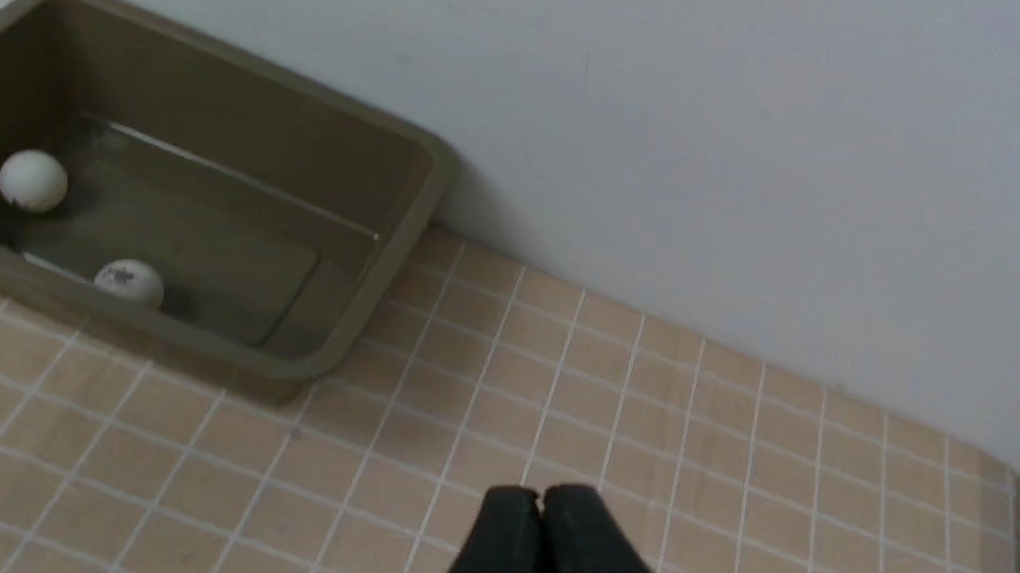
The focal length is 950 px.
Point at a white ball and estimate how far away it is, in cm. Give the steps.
Position in the image: (34, 180)
Edges: (22, 207), (45, 153)
Size in pixels = √((45 − 22)² + (207 − 153)²) = 59 px
True size ≈ 3.8 cm
Depth = focal length × true size ÷ size in pixels = 950 × 3.8 ÷ 59 = 61.2 cm
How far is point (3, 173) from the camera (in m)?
0.603
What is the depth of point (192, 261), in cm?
63.7
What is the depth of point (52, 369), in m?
0.567
